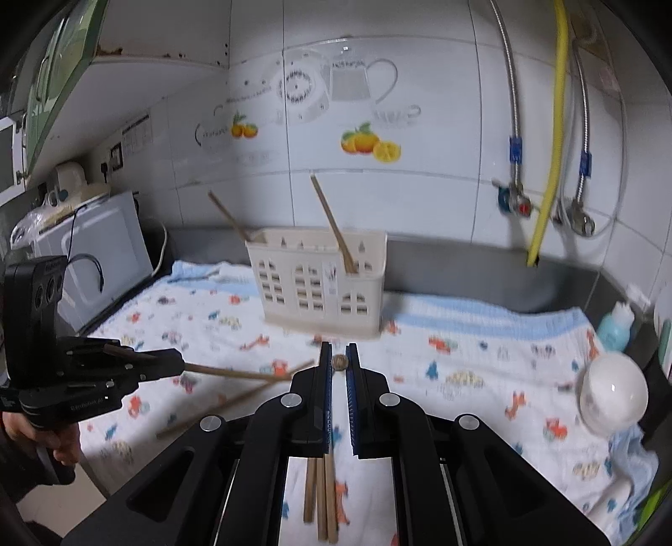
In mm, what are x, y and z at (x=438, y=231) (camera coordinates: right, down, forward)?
(178, -94, 415)

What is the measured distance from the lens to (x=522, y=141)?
26.2 cm

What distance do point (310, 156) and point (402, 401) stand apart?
43.2cm

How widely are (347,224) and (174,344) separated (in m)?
0.38

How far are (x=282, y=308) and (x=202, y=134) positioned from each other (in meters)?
0.42

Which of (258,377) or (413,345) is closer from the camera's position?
(258,377)

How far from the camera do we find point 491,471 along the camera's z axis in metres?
0.04

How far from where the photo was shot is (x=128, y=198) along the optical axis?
467 millimetres

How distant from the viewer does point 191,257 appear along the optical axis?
581 mm

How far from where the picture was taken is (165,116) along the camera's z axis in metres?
0.42

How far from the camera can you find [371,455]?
68 mm

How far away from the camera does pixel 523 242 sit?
369mm

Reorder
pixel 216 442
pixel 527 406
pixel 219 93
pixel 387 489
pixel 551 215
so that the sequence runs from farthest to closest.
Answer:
pixel 219 93 → pixel 551 215 → pixel 527 406 → pixel 387 489 → pixel 216 442

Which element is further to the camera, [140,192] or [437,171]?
[140,192]

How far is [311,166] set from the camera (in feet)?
1.38

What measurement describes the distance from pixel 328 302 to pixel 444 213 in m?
0.24

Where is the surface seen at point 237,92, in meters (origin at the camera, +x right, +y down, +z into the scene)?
(-0.189, -0.376, 0.371)

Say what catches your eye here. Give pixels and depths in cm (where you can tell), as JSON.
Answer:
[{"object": "white microwave", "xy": [120, 241], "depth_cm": 46.9}, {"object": "yellow hose", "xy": [558, 138]}, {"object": "white tiled wall", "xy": [441, 177], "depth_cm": 36.8}]
